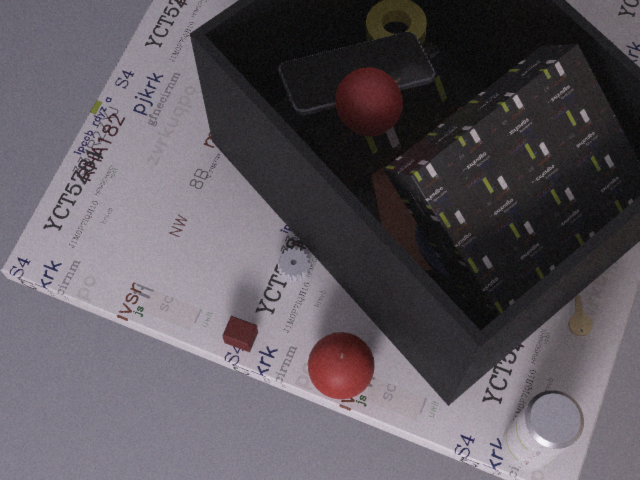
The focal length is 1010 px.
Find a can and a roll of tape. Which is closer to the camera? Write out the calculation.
Can: pixel (542, 430), depth ≈ 89.6 cm
Roll of tape: pixel (395, 13), depth ≈ 110.7 cm
Comparison: 89.6 < 110.7
Closer to the camera: can
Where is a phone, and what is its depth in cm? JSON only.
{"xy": [330, 68], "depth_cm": 105.2}
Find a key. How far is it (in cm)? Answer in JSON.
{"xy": [580, 320], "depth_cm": 107.1}
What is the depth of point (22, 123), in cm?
212.4
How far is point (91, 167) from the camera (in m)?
1.142
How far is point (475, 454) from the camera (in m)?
1.021
